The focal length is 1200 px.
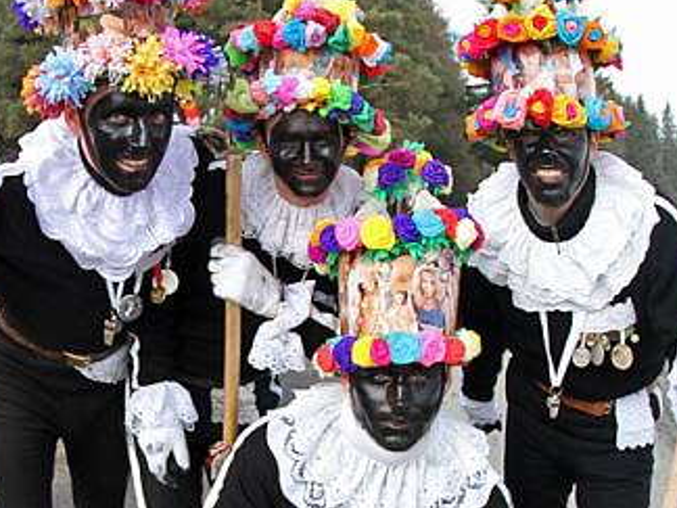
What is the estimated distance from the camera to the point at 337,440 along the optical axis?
3.22 meters

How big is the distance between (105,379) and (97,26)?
1139 mm

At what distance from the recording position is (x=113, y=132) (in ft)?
12.1

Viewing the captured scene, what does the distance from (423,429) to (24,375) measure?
4.76 ft

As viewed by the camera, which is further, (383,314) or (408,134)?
(408,134)

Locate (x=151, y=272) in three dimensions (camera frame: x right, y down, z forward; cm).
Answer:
(-61, 6, 386)

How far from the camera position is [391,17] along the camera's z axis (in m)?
21.7

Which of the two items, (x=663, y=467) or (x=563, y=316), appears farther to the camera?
(x=663, y=467)

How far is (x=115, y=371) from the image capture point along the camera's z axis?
3939 mm

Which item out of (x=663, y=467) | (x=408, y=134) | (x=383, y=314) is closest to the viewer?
(x=383, y=314)

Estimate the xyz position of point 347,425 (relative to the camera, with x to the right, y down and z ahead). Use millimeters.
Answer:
(25, 460, 3204)

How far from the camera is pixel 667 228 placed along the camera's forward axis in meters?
3.79

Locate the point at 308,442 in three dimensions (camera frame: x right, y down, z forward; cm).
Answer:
(-8, 51, 321)

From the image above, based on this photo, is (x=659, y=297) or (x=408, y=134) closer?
(x=659, y=297)

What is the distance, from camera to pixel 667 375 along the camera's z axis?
421 centimetres

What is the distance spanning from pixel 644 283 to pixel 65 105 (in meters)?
1.87

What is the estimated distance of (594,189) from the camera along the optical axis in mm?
3817

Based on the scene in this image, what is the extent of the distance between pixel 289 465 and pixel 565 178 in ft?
4.03

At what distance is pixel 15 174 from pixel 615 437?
2.05m

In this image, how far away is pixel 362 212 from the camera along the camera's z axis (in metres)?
3.43

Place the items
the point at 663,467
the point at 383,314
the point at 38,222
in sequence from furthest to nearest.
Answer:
1. the point at 663,467
2. the point at 38,222
3. the point at 383,314

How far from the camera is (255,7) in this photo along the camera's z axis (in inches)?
927

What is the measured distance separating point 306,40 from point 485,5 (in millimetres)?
651
